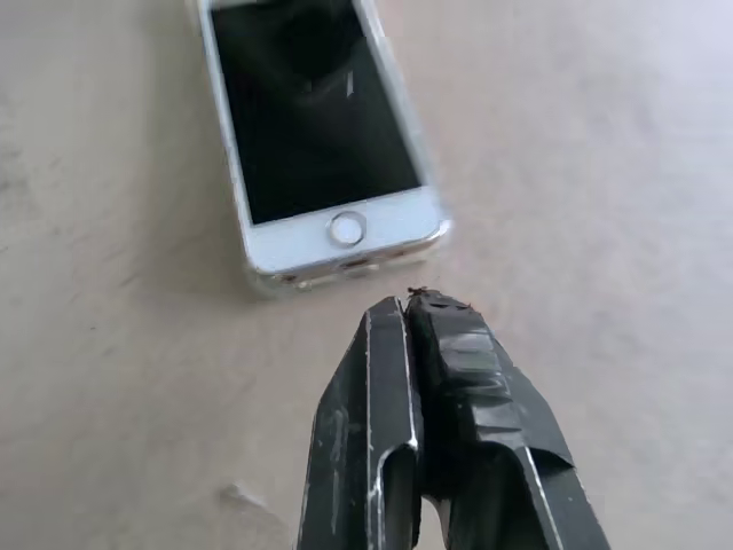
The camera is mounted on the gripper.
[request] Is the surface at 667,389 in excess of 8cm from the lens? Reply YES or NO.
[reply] YES
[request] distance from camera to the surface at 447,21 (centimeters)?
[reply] Looks like 16.9cm.
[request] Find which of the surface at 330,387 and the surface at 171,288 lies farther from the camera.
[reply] The surface at 171,288 is the farther one.
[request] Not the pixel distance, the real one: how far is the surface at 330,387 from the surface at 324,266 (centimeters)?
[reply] ~6.3cm
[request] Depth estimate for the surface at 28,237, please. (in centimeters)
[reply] About 13.8cm from the camera.
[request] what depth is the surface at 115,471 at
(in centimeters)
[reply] 11.8cm from the camera.
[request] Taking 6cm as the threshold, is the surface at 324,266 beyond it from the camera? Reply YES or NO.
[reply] YES
